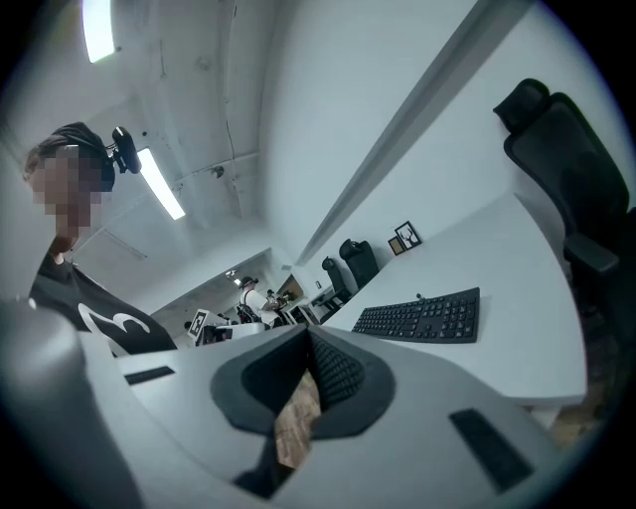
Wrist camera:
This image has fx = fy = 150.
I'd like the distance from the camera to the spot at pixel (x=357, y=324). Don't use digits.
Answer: Fifty-five centimetres.
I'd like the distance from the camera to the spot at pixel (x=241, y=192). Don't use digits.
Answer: Two hundred sixty centimetres.
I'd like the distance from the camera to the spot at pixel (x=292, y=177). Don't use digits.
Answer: One hundred sixty-eight centimetres.
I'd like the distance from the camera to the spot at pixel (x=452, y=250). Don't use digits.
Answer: Fifty-three centimetres.
